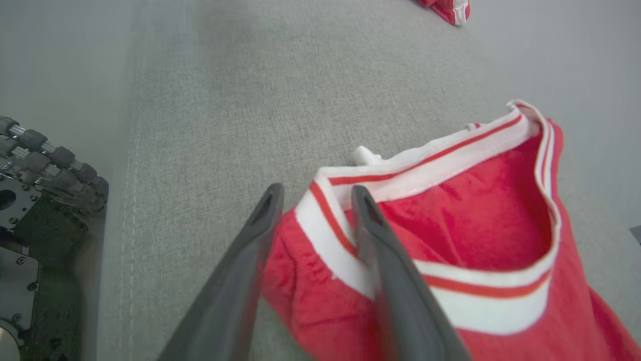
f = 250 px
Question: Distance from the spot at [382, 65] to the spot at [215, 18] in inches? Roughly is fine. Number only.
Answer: 6

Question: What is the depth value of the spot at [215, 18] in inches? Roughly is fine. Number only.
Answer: 8

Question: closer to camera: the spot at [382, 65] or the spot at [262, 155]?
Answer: spot at [262, 155]

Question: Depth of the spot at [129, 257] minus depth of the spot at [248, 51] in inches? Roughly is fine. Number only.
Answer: -4

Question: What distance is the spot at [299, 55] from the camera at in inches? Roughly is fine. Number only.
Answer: 8

